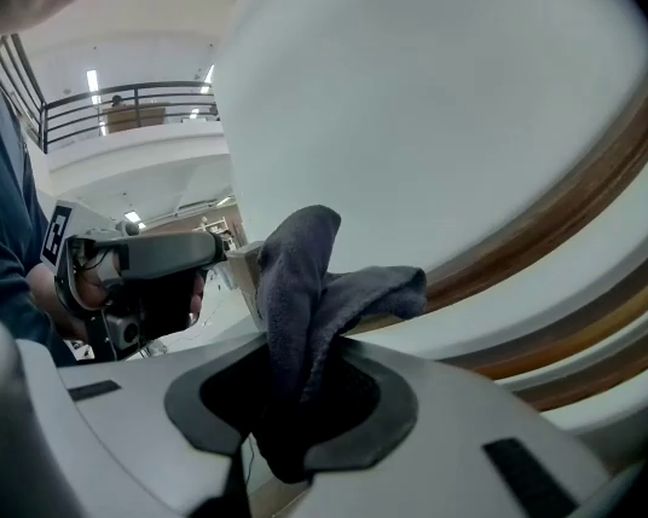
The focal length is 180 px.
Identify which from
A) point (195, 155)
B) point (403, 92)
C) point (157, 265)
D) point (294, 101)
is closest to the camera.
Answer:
point (157, 265)

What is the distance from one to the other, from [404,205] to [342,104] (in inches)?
10.09

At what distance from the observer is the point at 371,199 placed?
1.284 ft

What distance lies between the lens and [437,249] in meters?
0.35

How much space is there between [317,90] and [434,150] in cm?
30.0

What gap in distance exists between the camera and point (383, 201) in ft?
1.24

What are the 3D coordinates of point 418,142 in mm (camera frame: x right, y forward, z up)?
(180, 285, 210)

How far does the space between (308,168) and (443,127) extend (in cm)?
32.0

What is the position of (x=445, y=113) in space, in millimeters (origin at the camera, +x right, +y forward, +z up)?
(217, 234, 244)

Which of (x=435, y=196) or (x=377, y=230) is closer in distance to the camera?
(x=435, y=196)

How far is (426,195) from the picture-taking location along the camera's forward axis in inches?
12.65

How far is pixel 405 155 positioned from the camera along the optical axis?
31.1cm

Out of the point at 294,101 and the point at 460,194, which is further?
the point at 294,101

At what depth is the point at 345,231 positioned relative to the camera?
468 millimetres

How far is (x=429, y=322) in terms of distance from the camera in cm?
42.7

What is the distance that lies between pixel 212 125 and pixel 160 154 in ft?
2.67

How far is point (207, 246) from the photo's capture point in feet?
0.41

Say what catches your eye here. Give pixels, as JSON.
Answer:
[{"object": "metal railing", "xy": [126, 104]}]
